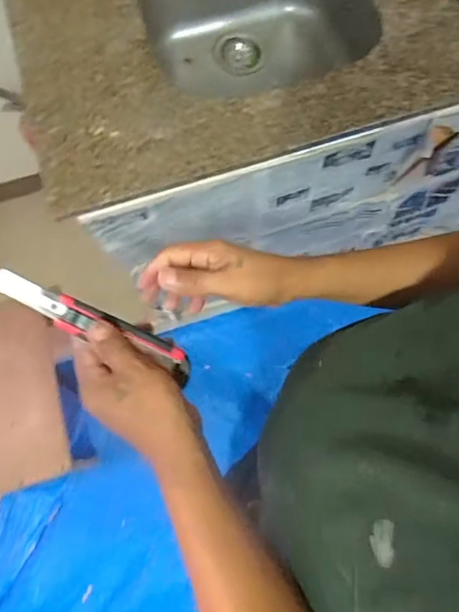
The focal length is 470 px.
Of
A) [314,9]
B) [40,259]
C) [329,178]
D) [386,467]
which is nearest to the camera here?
[386,467]

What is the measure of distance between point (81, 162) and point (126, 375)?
39.0 cm

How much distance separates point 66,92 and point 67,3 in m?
0.18

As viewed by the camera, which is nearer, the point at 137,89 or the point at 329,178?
the point at 137,89

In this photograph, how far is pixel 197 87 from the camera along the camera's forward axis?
99.0cm

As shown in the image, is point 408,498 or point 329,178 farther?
point 329,178

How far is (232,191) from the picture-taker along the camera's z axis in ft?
2.50

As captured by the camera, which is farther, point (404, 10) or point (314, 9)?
point (314, 9)

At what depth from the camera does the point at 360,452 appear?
293mm

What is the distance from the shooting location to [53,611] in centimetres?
138.3

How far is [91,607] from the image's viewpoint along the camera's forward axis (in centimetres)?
140.8

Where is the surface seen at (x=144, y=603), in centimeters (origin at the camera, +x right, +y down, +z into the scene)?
(-22.9, 81.3, 144.9)

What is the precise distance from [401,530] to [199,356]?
1260mm

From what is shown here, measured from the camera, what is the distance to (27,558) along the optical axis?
1402 mm

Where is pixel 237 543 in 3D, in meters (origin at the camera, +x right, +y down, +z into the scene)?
(0.008, 0.178, 0.388)

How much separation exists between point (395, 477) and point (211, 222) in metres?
0.68

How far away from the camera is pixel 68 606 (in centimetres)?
139.5

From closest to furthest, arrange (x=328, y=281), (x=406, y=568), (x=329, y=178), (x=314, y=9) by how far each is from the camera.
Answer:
1. (x=406, y=568)
2. (x=328, y=281)
3. (x=329, y=178)
4. (x=314, y=9)

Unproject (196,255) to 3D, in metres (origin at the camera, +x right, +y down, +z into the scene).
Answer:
(-0.030, -0.052, 0.449)

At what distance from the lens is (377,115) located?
2.165 ft

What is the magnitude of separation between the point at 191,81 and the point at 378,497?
0.94 m

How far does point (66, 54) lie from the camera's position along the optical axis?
0.70 m

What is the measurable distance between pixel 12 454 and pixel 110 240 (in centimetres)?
71.7
